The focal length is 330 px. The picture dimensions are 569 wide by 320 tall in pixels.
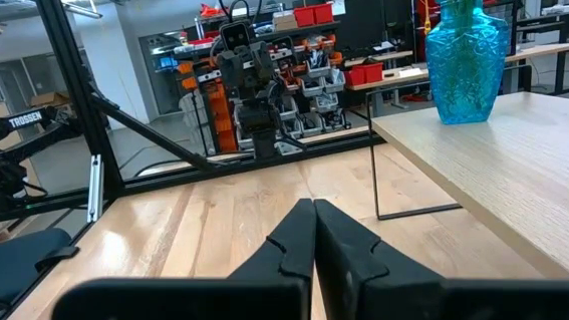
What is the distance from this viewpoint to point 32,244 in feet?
3.98

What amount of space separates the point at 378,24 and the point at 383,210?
5.00m

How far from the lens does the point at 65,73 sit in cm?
64.8

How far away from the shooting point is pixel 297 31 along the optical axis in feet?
7.29

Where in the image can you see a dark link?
(32, 120)

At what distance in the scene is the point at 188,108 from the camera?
8.806 feet

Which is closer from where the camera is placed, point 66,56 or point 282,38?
point 66,56

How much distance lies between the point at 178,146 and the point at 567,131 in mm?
667

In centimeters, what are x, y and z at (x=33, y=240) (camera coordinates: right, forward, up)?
(-98.8, 125.2, -31.6)

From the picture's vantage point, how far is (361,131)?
2.748 ft

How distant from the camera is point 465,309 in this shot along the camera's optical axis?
3.6 cm

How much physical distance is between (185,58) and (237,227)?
243.6cm

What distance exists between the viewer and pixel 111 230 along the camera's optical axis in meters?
0.58

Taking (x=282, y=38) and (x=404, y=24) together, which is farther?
(x=404, y=24)

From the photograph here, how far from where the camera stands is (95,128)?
0.69 metres

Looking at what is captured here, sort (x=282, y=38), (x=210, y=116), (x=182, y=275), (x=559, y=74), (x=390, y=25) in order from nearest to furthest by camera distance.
(x=182, y=275) < (x=282, y=38) < (x=210, y=116) < (x=559, y=74) < (x=390, y=25)

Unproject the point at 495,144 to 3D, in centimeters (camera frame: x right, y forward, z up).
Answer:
(17.5, 27.1, 1.3)

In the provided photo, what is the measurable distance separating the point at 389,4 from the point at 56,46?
5.09 m
